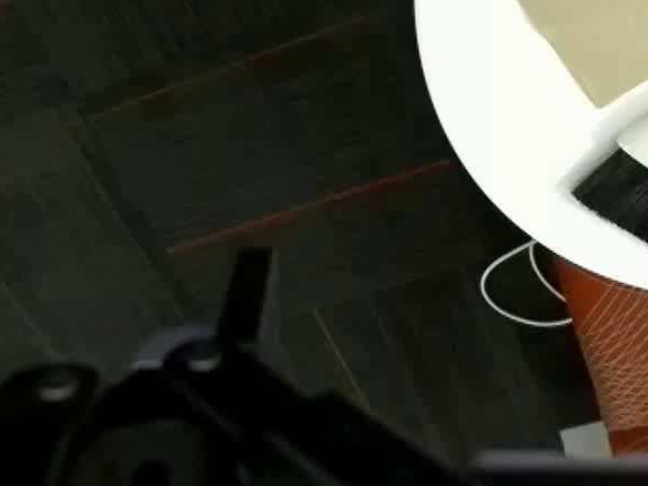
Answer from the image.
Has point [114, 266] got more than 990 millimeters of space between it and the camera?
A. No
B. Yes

B.

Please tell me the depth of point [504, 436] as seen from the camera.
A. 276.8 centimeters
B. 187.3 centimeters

B.

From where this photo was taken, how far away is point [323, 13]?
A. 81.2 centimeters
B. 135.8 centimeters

B.

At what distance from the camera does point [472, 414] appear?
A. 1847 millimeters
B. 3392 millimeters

A.

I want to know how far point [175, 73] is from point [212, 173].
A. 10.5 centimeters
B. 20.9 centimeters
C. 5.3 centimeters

B.

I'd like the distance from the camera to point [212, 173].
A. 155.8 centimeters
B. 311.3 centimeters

A.

